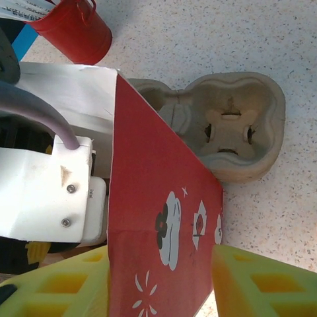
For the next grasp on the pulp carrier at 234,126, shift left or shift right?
Right
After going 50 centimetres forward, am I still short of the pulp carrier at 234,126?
No
